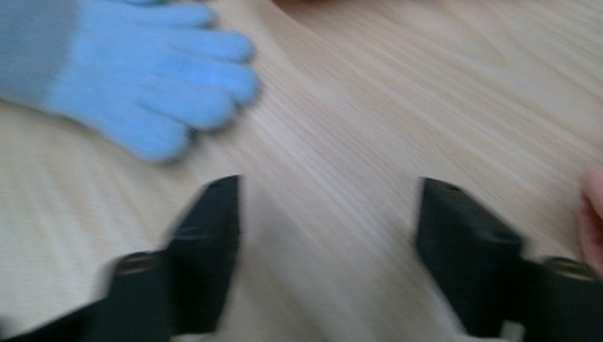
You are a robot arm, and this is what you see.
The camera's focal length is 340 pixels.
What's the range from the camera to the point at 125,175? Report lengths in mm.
It's roughly 124 mm from the lens.

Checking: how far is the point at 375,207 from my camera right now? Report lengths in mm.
I'd estimate 118 mm.

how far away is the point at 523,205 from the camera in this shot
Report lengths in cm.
11.8 cm, roughly.

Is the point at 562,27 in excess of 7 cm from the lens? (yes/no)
Yes.

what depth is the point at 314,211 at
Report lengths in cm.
Somewhere near 11.7 cm.

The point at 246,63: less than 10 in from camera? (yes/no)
Yes.

